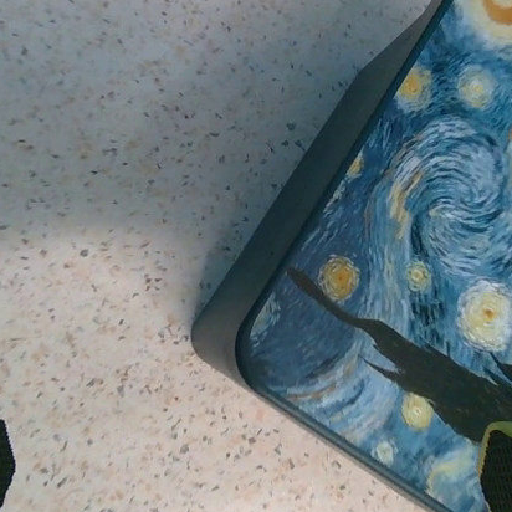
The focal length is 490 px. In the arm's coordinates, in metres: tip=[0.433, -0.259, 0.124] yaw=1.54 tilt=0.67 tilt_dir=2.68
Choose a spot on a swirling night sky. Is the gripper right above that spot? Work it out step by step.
Swirling night sky: pixel (474, 231)
Going straight down, the gripper lands at: (158, 385)
Gap right in the image: about 0.090 m
Gap up in the image: about 0.055 m
Image right, in the arm's axes = (cos(yaw), sin(yaw)) = (cos(1.54), sin(1.54)) = (0.031, 1.000)
Image up, in the arm's axes = (-sin(yaw), cos(yaw)) = (-1.000, 0.031)
Move = gap right * image right + gap up * image up = 0.090 * (0.031, 1.000) + 0.055 * (-1.000, 0.031) = (-0.052, 0.092) m
New position = tip + move = (0.433, -0.259) + (-0.052, 0.092) = (0.381, -0.167) m
Distance to move = sqrt((-0.052)^2 + 0.092^2) = 0.106 m
Lined up (within 0.02 m)? 0.106 >= 0.02, so no
